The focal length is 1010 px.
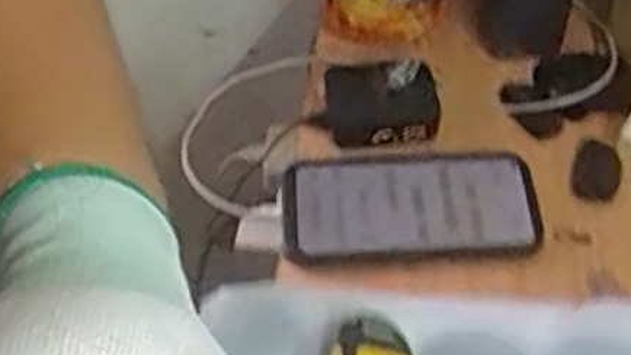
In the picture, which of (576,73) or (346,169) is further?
(576,73)

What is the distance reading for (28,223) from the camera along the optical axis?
27.7 centimetres

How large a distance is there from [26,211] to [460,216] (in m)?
0.42

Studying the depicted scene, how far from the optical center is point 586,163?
0.69 meters

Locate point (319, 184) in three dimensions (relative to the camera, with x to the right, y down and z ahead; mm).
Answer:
(3, 4, 663)

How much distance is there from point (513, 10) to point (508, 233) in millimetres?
184

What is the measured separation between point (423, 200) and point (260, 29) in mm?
334

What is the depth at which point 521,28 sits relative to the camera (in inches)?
29.57

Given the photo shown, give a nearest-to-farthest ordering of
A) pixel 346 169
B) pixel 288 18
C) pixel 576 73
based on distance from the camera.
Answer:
pixel 346 169 → pixel 576 73 → pixel 288 18

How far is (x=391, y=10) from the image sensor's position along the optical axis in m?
0.72

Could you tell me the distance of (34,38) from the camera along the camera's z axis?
0.33 meters

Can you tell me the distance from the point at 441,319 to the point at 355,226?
166 millimetres

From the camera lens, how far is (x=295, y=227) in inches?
25.51

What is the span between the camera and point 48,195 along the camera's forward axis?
0.920 ft

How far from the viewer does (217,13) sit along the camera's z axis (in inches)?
35.40

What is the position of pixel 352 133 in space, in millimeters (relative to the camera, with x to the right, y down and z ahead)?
(26, -31, 716)

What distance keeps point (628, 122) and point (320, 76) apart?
0.725ft

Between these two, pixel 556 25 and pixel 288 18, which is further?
pixel 288 18

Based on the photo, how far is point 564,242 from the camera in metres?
0.66

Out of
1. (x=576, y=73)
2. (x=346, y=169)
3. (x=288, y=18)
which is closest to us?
(x=346, y=169)

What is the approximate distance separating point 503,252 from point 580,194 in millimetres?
76

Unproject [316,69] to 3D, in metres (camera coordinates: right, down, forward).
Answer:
(0.001, -0.080, 0.742)
